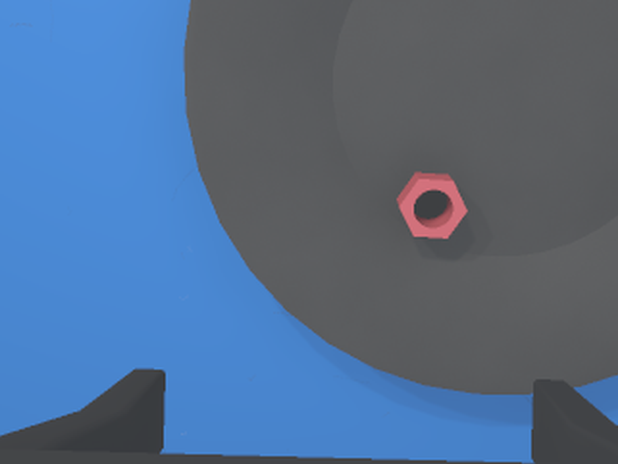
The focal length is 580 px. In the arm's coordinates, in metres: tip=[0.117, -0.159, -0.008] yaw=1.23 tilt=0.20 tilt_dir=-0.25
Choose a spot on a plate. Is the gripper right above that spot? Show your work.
Plate: at (520, 68)
Going straight down, the gripper lands at: (348, 310)
Error right in the image ≈ 0.054 m
Error up in the image ≈ 0.081 m
Image right, in the arm's axes = (cos(yaw), sin(yaw)) = (cos(1.23), sin(1.23)) = (0.334, 0.942)
Image up, in the arm's axes = (-sin(yaw), cos(yaw)) = (-0.942, 0.334)
Move = error right × image right + error up × image up = 0.054 × (0.334, 0.942) + 0.081 × (-0.942, 0.334) = (-0.058, 0.078) m
Target = tip + move = (0.117, -0.159) + (-0.058, 0.078) = (0.059, -0.081) m
Length of the move = √((-0.058)² + 0.078²) = 0.097 m
Lined up (within 0.02 m)? 0.097 ≥ 0.02, so no
